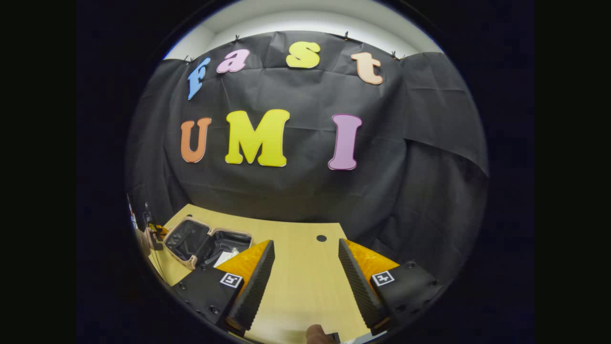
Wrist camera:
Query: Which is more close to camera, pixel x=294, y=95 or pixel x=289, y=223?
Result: pixel x=294, y=95
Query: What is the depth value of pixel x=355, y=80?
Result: 66 cm
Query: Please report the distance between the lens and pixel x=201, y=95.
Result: 66 cm
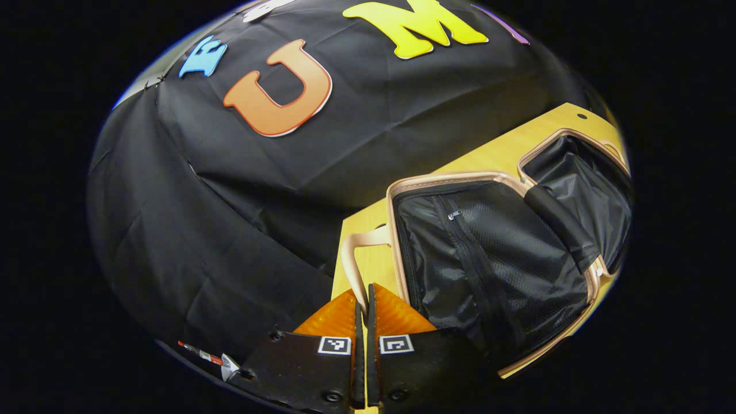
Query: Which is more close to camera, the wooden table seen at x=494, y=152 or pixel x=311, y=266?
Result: the wooden table seen at x=494, y=152
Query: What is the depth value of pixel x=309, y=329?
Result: 8 cm
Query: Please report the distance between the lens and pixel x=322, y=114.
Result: 39 cm
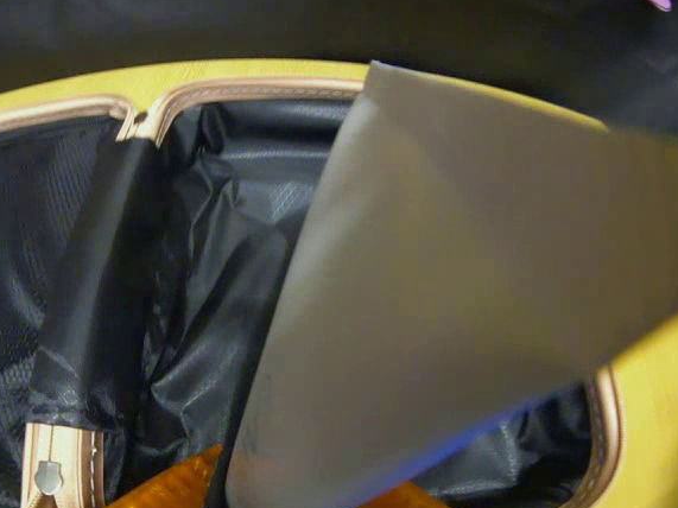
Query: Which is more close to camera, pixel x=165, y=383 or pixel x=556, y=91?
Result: pixel x=165, y=383
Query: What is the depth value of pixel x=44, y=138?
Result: 19 cm
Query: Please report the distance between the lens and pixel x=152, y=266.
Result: 16 cm
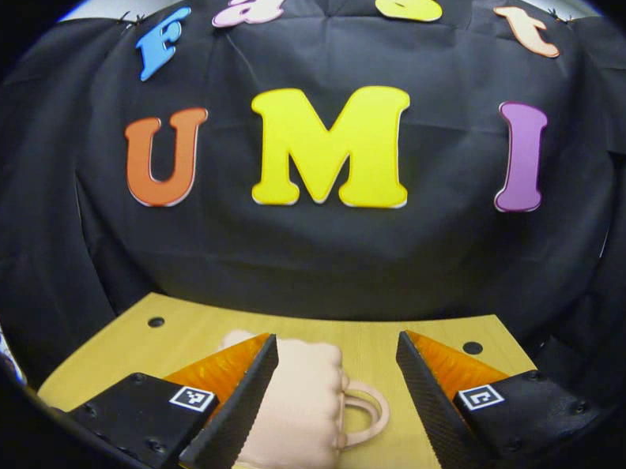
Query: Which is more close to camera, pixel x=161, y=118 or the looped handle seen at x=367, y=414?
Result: the looped handle seen at x=367, y=414
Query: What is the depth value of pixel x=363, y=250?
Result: 50 cm
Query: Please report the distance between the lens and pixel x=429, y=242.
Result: 48 cm
